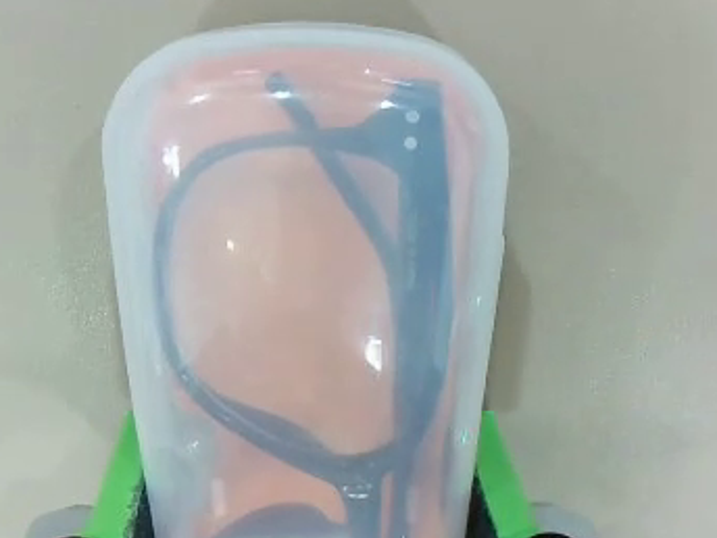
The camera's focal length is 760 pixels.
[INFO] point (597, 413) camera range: 153 millimeters
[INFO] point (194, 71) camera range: 109 millimeters
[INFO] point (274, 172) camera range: 112 millimeters
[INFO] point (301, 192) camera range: 112 millimeters
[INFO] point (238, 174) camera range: 112 millimeters
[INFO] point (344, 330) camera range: 117 millimeters
